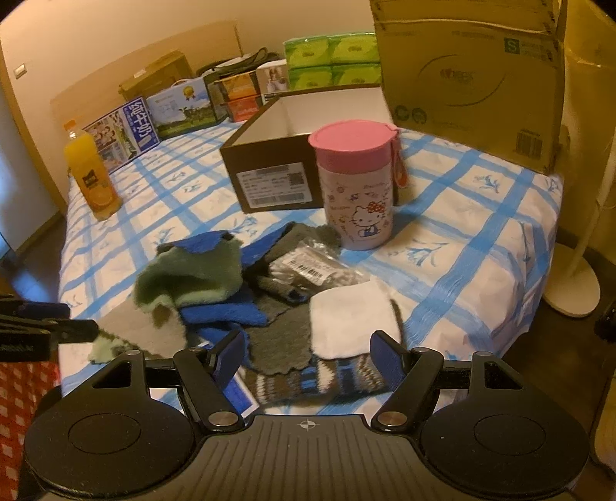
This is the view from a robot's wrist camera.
If you measured straight from the thin white cloth at [345, 315] to the large cardboard box at [482, 86] with a ruler, what would you get?
Best guess: 49.8 centimeters.
To pick up the thin white cloth at [345, 315], how wide is it across?
I'd estimate 7.4 centimeters.
Could you figure out which of the thin white cloth at [345, 315] and the large cardboard box at [482, 86] is farther away?
It's the large cardboard box.
